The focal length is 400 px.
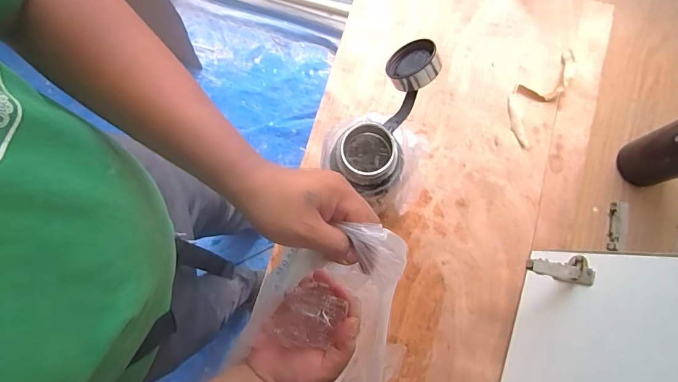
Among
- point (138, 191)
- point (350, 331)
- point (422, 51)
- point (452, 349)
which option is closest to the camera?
point (138, 191)

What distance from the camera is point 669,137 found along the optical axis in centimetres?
55.1

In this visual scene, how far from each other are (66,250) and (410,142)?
33.8cm

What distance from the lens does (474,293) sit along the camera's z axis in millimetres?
626

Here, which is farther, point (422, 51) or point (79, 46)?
point (422, 51)

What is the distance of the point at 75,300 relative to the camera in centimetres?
26.7

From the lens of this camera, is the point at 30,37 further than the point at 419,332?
No

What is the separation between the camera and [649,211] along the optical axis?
2.089 ft

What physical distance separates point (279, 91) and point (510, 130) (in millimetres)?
887

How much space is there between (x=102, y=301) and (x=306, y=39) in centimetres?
124.7

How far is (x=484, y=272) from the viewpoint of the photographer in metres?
0.631

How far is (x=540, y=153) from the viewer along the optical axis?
2.164 ft

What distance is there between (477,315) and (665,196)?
0.354 metres

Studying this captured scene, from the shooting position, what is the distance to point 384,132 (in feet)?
1.407

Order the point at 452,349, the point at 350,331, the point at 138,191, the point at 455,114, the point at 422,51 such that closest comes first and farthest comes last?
the point at 138,191
the point at 350,331
the point at 422,51
the point at 452,349
the point at 455,114

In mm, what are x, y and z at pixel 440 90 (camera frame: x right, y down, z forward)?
(177, -174, 688)

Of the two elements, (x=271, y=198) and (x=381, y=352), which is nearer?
(x=271, y=198)

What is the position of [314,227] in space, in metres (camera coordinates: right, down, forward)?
(-0.019, 0.028, 0.303)

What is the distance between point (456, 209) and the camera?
0.653m

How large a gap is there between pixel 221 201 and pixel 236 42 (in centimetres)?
80.4

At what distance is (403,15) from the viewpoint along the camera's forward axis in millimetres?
715

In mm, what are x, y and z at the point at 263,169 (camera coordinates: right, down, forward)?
(-61, -18, 320)

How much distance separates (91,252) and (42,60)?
0.547ft
